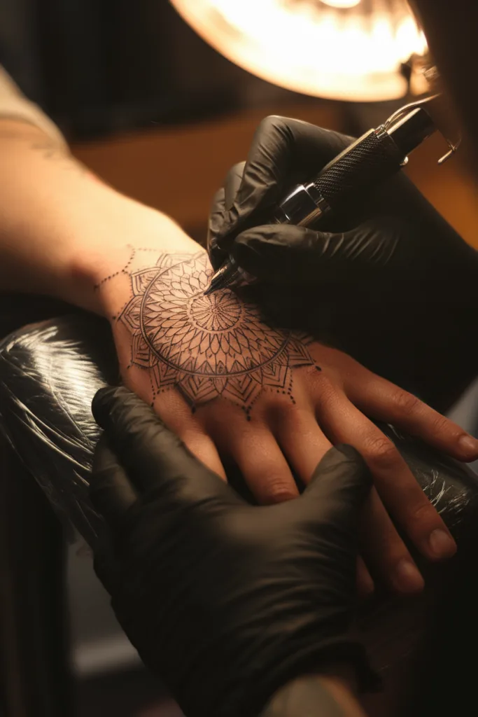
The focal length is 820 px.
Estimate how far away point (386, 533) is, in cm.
28.6
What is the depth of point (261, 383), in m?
0.314
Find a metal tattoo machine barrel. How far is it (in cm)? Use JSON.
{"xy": [349, 177], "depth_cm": 31.3}
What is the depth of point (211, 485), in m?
0.275
